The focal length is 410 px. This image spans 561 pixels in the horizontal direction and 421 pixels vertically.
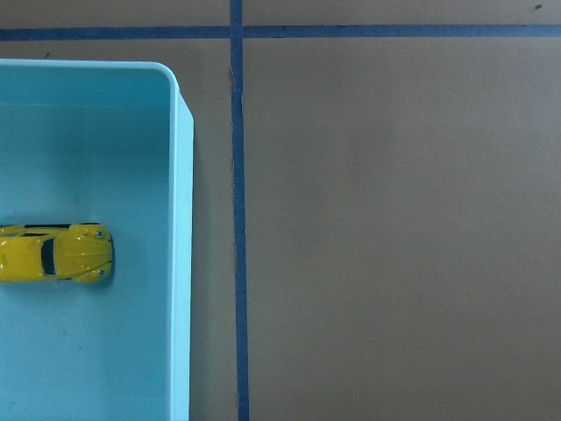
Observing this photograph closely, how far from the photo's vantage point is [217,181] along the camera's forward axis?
1.174ft

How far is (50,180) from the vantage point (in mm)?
352

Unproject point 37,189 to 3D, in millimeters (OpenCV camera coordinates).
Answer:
(-212, -17, 352)

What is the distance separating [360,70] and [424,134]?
0.080 meters

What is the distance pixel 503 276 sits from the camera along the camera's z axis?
1.209ft

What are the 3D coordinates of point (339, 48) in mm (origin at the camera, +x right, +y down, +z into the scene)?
(51, -140, 354)

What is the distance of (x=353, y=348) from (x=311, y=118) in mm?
210

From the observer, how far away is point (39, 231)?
0.331 m

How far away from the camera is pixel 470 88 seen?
0.358 m

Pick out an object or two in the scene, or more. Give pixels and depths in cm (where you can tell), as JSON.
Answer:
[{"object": "blue bin", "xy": [180, 263]}, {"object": "yellow beetle toy car", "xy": [54, 253], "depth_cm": 32.4}]

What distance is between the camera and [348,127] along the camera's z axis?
1.174 feet

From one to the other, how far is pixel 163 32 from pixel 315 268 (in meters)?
0.245

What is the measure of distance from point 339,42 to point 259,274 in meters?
0.216

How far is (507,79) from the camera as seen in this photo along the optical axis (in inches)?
14.12

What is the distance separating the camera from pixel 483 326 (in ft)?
1.216
